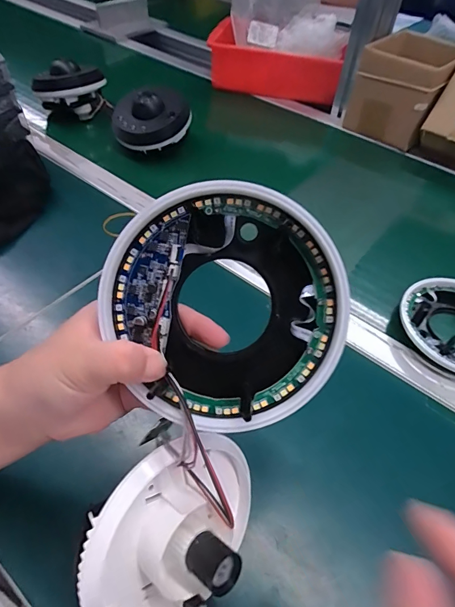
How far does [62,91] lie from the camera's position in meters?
0.667

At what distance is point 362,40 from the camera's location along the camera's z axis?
0.676 m

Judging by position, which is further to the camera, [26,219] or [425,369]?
[26,219]

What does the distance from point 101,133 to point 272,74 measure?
37.6 cm

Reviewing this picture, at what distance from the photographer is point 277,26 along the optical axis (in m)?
0.814

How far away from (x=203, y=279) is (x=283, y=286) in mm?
270

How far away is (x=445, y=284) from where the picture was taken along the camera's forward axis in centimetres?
47.2

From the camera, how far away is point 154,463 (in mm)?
225

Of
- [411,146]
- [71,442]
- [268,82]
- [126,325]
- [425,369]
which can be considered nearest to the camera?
[126,325]

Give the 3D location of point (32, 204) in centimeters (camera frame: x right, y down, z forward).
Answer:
(-26.9, -13.7, 53.0)

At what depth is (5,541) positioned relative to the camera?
0.301m

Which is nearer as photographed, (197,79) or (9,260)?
(9,260)

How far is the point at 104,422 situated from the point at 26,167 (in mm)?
451

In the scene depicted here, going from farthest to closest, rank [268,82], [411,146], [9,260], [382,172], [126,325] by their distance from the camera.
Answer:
[268,82]
[411,146]
[382,172]
[9,260]
[126,325]

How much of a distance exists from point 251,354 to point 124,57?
111.2cm

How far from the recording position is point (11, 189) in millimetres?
527

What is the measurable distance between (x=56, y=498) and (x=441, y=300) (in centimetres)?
46.2

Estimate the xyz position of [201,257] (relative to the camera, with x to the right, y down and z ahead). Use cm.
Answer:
(-1.5, -2.7, 22.6)

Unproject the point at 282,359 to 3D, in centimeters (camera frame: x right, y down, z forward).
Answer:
(3.2, 3.3, 22.3)

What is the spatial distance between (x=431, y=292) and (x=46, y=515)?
1.525 feet

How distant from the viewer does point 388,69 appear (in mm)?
646

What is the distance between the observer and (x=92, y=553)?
21.0 centimetres

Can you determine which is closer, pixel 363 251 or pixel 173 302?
pixel 173 302
